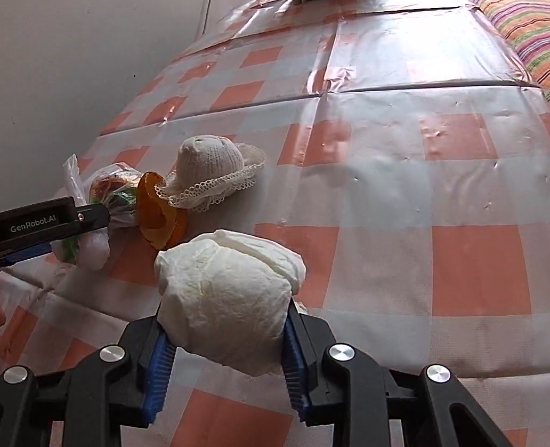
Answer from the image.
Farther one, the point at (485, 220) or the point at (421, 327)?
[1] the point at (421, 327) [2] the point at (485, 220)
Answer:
[2] the point at (485, 220)
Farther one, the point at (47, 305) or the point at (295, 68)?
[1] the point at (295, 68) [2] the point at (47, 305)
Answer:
[1] the point at (295, 68)
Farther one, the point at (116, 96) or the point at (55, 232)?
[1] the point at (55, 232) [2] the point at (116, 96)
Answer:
[2] the point at (116, 96)
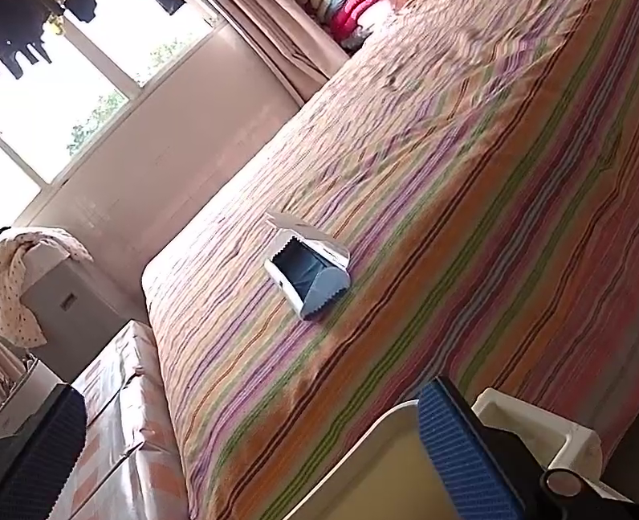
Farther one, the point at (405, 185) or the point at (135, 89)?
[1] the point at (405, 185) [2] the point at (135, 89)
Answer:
[2] the point at (135, 89)
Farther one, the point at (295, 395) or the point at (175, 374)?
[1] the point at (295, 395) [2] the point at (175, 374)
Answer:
[2] the point at (175, 374)
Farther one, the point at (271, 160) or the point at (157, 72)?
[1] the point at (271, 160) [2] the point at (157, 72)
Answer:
[2] the point at (157, 72)
